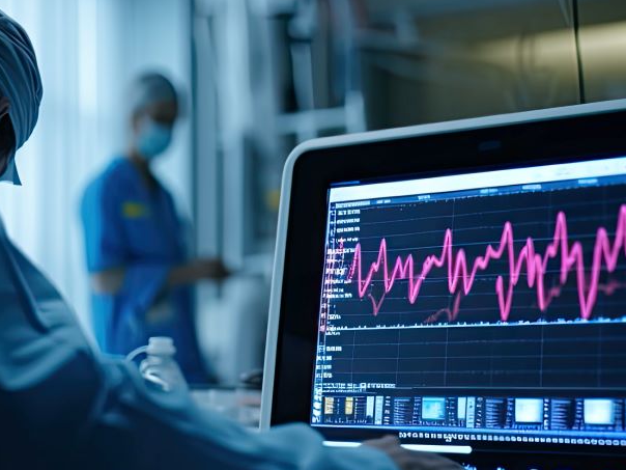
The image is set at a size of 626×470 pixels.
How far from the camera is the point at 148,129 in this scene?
377 cm

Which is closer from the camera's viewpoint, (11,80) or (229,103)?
(11,80)

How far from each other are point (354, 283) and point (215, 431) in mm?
318

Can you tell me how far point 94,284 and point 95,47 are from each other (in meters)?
1.78

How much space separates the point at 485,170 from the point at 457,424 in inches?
8.1

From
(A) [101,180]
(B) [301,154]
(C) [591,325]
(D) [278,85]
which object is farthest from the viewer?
(D) [278,85]

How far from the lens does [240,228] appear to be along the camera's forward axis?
450 centimetres

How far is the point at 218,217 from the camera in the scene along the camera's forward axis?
5.25m

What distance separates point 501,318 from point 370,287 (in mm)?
130

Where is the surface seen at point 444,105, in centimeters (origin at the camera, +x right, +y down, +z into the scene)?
(59, -58, 485)

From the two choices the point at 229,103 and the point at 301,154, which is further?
the point at 229,103

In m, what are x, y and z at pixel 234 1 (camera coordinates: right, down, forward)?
(-0.26, -0.79, 3.64)

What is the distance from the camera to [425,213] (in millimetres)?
913

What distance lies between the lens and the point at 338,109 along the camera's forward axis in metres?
4.51

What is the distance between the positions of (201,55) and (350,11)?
889mm

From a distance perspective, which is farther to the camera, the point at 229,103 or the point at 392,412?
the point at 229,103

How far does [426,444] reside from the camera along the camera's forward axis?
86 centimetres

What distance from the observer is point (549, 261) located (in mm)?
827

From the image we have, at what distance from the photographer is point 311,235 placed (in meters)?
0.99

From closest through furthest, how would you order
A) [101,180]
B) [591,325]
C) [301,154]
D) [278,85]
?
[591,325]
[301,154]
[101,180]
[278,85]

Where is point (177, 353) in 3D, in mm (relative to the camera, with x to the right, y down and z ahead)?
(-476, 415, 3850)

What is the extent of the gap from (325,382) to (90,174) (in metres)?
4.09

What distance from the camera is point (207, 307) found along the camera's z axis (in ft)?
16.0
